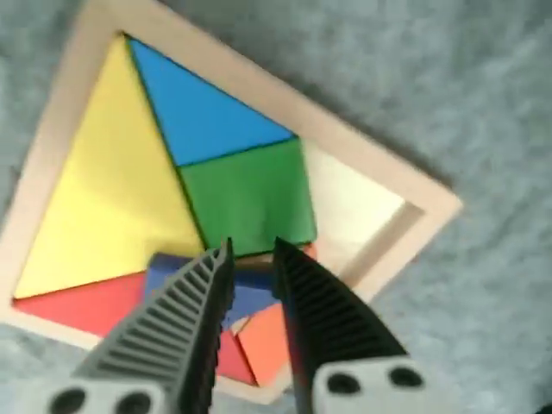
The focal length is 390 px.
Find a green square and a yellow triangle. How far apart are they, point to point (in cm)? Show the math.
Green square: pixel (250, 196), depth ≈ 12.6 cm
Yellow triangle: pixel (117, 210), depth ≈ 12.8 cm
Offset in the image plane ≈ 4.4 cm
Depth offset = 12.8 - 12.6 = 0.2 cm
Distance = √(offset in the image plane² + depth offset²) = √(4.4² + 0.2²) = 4.4 cm
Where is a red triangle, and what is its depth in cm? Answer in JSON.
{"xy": [90, 308], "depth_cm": 14.9}
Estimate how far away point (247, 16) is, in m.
0.10
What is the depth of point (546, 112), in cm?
11.7
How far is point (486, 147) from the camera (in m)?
0.12
